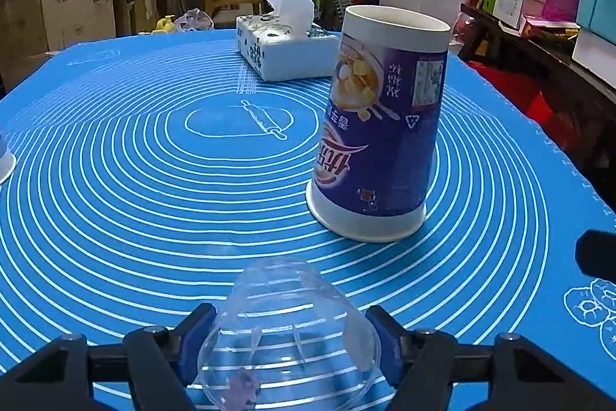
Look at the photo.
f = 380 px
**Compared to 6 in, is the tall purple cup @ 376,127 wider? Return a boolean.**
false

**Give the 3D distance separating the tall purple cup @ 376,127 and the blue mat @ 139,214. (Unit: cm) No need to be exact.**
15 cm or so.

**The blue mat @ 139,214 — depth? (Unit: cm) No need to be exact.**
Somewhere near 23 cm.

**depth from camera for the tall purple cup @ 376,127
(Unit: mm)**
The camera is 181 mm from the tall purple cup @ 376,127.

